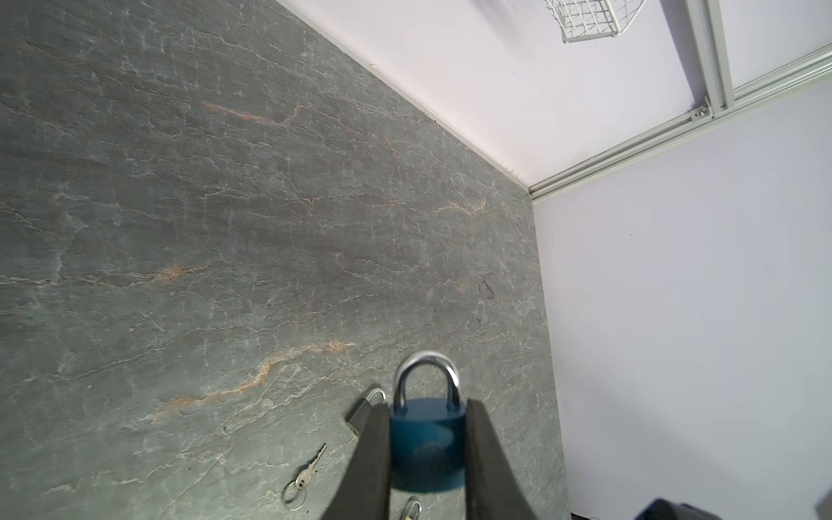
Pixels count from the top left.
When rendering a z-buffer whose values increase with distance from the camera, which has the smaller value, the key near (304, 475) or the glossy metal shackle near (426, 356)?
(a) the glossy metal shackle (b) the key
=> a
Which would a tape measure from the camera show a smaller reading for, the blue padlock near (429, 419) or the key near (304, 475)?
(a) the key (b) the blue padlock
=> b
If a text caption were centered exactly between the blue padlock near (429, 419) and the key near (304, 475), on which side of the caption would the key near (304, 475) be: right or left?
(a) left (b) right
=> a
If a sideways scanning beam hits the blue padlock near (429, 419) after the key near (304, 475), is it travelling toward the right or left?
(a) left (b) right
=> b
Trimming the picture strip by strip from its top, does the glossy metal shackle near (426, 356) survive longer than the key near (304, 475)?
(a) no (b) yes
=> a
